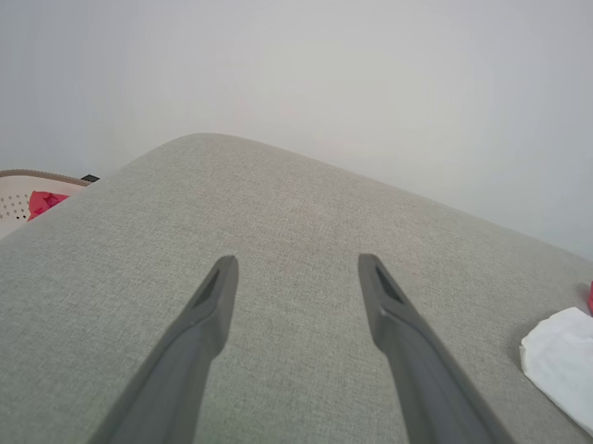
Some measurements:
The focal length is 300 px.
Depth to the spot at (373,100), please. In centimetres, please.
57.9

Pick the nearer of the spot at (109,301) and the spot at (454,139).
spot at (109,301)

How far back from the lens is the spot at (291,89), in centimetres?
60.3

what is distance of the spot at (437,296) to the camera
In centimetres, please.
26.5

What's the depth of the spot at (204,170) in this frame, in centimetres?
36.9

